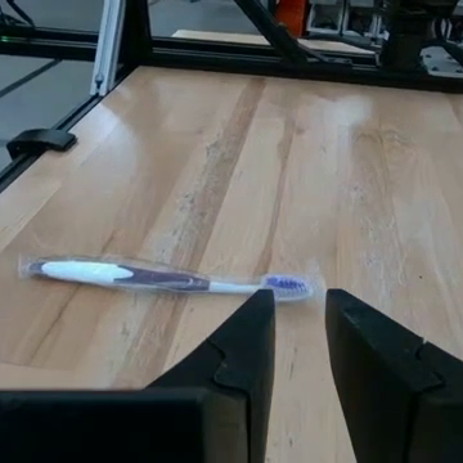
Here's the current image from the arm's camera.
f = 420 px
### Please say if the toothbrush at pixel (107,274) is on the left or right of the tool.
left

### Still short of the toothbrush at pixel (107,274) after the jaws advance 30 cm straight ahead? (Y/N)
N

